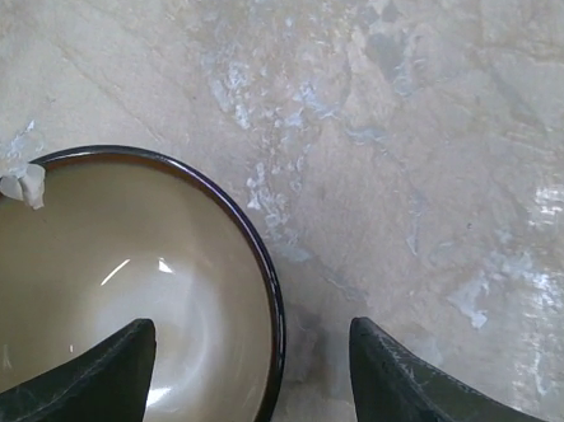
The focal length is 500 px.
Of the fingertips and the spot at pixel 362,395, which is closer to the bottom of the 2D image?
The spot at pixel 362,395 is closer to the bottom edge than the fingertips.

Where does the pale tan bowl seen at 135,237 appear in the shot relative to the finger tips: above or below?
The pale tan bowl seen at 135,237 appears above the finger tips in the shot.

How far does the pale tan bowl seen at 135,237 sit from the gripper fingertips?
Something like 6.4 cm.

